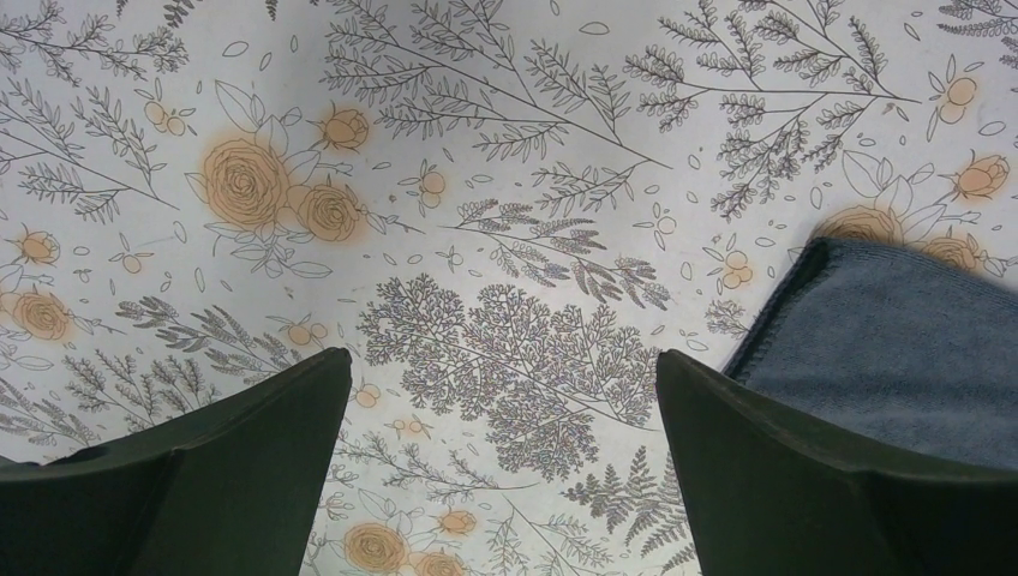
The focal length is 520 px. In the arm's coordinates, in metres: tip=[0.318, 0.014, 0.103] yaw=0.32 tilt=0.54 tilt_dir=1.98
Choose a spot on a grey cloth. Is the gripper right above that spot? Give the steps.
Grey cloth: pixel (878, 347)
Going straight down, the gripper lands at: (516, 264)
Error right in the picture ≈ 0.172 m
Error up in the picture ≈ -0.035 m
Picture right, in the arm's axes = (cos(yaw), sin(yaw)) = (cos(0.32), sin(0.32)) = (0.949, 0.315)
Picture up, in the arm's axes = (-sin(yaw), cos(yaw)) = (-0.315, 0.949)
Move = error right × picture right + error up × picture up = 0.172 × (0.949, 0.315) + (-0.035) × (-0.315, 0.949) = (0.174, 0.021) m
Goal = tip + move = (0.318, 0.014) + (0.174, 0.021) = (0.492, 0.035) m
Length of the move = √(0.174² + 0.021²) = 0.175 m
Lined up (within 0.02 m)? 0.175 ≥ 0.02, so no
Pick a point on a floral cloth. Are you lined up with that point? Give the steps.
Floral cloth: pixel (499, 192)
Going straight down, the gripper lands at: (516, 264)
Error right in the picture ≈ -0.008 m
Error up in the picture ≈ 0.034 m
Picture right, in the arm's axes = (cos(yaw), sin(yaw)) = (cos(0.32), sin(0.32)) = (0.949, 0.315)
Picture up, in the arm's axes = (-sin(yaw), cos(yaw)) = (-0.315, 0.949)
Move = error right × picture right + error up × picture up = -0.008 × (0.949, 0.315) + 0.034 × (-0.315, 0.949) = (-0.018, 0.030) m
Goal = tip + move = (0.318, 0.014) + (-0.018, 0.030) = (0.300, 0.044) m
Length of the move = √((-0.018)² + 0.030²) = 0.035 m
Lined up (within 0.02 m)? 0.035 ≥ 0.02, so no
